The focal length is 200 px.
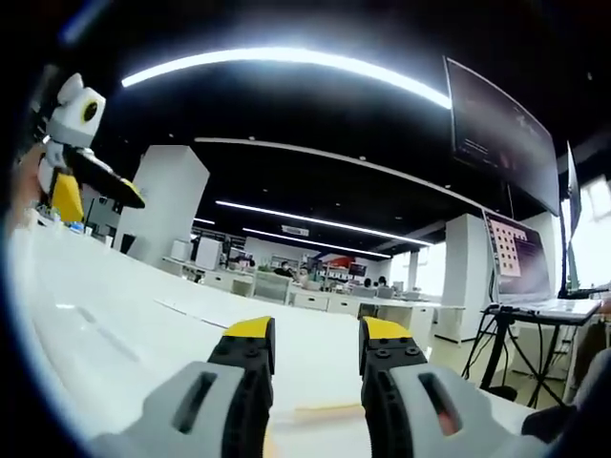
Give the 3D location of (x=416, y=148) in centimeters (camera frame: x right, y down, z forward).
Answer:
(136.6, -114.6, 232.2)

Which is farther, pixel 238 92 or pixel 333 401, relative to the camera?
pixel 238 92

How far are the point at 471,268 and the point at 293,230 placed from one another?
412.0 cm

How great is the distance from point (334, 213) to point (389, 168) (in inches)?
81.74

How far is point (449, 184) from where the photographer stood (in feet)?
9.30

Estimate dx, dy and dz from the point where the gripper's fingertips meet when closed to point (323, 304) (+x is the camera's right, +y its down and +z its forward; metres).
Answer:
(0.071, 0.829, 2.211)

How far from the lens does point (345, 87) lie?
1694 millimetres

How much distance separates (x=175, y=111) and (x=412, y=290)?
623.4cm

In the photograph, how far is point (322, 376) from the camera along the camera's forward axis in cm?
28.6

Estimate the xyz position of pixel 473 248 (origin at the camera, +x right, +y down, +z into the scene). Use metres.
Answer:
(3.279, 0.339, 3.261)

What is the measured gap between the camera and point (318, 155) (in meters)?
2.83

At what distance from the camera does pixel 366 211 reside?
4390mm

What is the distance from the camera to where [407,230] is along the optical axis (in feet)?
16.20

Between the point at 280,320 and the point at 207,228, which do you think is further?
the point at 207,228

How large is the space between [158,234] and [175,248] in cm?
47.3

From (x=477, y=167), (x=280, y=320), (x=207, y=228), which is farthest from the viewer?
(x=207, y=228)

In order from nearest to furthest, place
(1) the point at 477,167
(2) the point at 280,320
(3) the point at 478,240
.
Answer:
(1) the point at 477,167, (2) the point at 280,320, (3) the point at 478,240

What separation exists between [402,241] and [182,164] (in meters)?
5.21

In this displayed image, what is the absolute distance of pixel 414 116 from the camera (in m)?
1.84

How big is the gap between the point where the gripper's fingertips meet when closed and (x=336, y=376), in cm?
26.1

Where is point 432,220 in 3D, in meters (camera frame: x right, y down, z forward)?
(2.802, -0.277, 4.253)

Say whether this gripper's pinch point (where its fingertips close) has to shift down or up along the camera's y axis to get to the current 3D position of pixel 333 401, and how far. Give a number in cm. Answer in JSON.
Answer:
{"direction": "down", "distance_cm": 17.9}

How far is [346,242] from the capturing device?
488.4 cm

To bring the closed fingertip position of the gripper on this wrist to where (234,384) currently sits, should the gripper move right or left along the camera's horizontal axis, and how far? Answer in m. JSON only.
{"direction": "left", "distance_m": 0.038}

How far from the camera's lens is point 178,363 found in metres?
0.19

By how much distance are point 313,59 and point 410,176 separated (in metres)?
2.26

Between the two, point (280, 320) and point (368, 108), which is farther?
point (368, 108)
